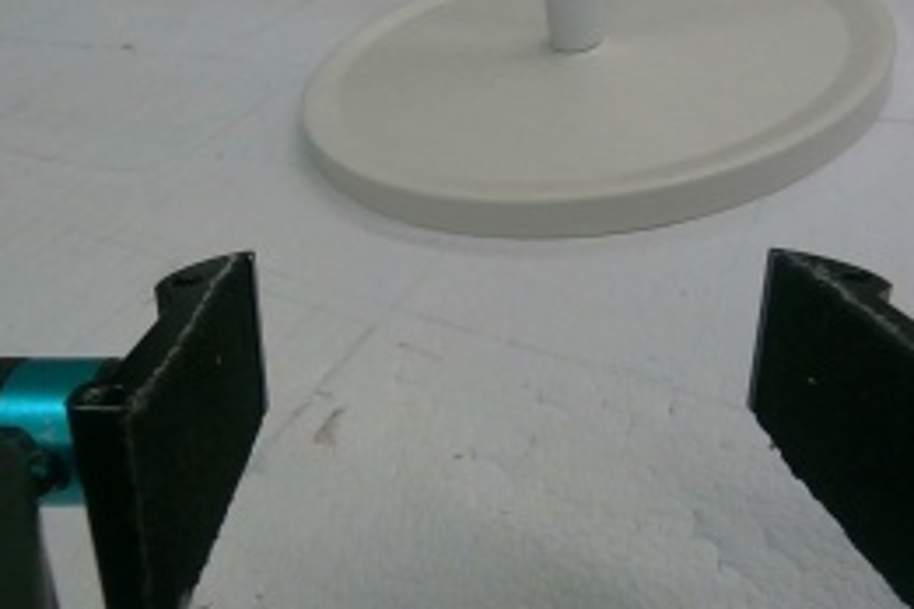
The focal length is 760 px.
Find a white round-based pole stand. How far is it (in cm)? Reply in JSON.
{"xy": [499, 127], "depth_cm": 23.8}
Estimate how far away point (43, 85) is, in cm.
39.8
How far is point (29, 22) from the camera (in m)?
0.51
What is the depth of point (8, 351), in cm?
21.5
